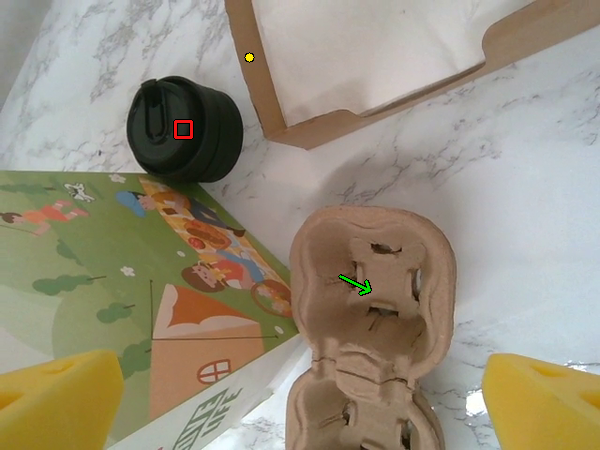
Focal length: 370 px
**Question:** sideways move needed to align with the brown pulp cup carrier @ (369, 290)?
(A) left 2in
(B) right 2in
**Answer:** (B) right 2in

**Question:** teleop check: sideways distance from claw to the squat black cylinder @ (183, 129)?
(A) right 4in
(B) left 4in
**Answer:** (B) left 4in

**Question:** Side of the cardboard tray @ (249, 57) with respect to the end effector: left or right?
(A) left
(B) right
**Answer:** (A) left

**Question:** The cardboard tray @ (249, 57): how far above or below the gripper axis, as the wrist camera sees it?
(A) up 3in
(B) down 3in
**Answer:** (A) up 3in

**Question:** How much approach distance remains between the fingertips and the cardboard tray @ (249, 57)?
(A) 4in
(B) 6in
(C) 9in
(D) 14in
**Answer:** (C) 9in

